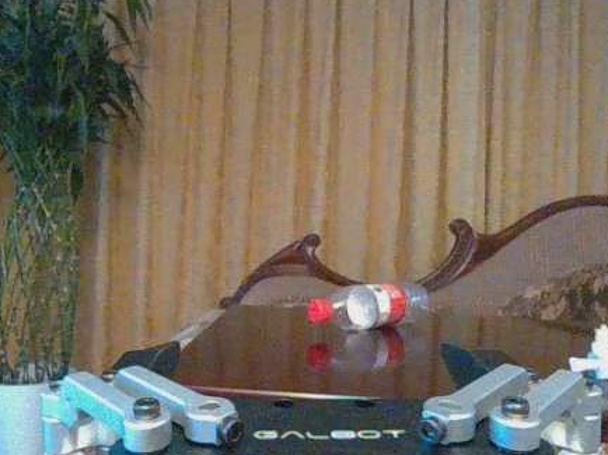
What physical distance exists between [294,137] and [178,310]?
1.015 meters

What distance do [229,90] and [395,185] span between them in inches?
36.36

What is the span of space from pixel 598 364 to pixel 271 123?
2.208m

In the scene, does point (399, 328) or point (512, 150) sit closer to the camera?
point (399, 328)

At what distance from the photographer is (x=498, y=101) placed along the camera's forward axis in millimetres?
2613

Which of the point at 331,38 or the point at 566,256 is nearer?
the point at 566,256

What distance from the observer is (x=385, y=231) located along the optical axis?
2.633 m

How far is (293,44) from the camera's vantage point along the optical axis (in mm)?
2639

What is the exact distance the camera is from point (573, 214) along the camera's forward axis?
2074 mm

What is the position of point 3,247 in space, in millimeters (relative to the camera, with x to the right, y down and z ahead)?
(-1081, 71, 1939)

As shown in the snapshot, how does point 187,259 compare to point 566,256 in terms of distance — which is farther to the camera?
point 187,259

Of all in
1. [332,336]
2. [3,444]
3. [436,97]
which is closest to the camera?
[332,336]

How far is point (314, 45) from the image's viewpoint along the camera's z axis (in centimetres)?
263.3

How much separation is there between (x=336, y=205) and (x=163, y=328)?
3.410 feet

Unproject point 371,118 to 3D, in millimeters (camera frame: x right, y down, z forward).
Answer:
(321, -518, 2625)

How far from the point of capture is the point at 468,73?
8.419 ft

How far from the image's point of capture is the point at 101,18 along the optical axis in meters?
2.602

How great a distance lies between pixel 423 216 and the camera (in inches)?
102.21

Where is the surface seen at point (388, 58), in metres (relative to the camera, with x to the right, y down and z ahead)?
(0.401, -0.803, 2.618)

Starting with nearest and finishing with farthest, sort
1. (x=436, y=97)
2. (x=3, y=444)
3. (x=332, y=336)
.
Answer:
(x=332, y=336) < (x=3, y=444) < (x=436, y=97)

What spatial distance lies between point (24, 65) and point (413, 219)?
1735 mm

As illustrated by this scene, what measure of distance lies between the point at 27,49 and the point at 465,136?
6.082 feet

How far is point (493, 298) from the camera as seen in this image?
2.006 meters
